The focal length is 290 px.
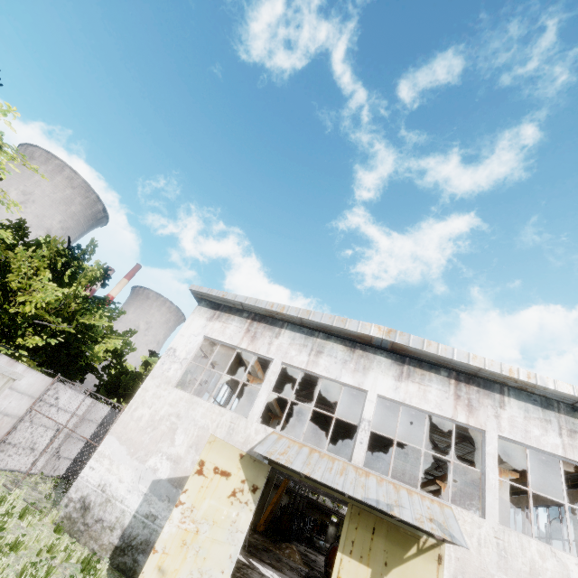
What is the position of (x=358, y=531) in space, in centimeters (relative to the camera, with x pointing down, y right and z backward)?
(743, 212, -885)

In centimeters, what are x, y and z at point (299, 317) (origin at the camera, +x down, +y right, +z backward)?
(130, 47, -1317)

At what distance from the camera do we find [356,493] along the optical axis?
27.1 ft

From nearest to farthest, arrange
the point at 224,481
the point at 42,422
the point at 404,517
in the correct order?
the point at 404,517 < the point at 224,481 < the point at 42,422

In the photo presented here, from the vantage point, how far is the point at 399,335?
12.0 m

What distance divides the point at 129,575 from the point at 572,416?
15410mm

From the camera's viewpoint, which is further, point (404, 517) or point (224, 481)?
point (224, 481)

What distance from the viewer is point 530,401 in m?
10.5

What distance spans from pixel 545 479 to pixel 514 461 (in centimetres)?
490

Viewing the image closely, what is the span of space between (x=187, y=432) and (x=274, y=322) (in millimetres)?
5721

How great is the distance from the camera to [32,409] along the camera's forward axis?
12695mm

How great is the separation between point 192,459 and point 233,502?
2.45 m

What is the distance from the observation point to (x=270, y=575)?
1432 centimetres

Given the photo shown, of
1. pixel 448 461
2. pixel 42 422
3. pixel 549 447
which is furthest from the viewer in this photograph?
pixel 448 461

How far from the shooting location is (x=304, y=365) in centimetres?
1234

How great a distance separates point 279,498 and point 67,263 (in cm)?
2618

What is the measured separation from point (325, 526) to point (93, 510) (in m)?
28.7

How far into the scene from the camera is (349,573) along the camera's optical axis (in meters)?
8.31

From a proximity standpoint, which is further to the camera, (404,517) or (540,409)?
(540,409)

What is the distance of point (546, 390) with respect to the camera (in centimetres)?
1033

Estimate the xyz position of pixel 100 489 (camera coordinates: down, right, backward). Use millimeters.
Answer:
(7176, -6724, -10320)

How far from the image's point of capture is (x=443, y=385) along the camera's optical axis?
11211 mm

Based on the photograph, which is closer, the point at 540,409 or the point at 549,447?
the point at 549,447
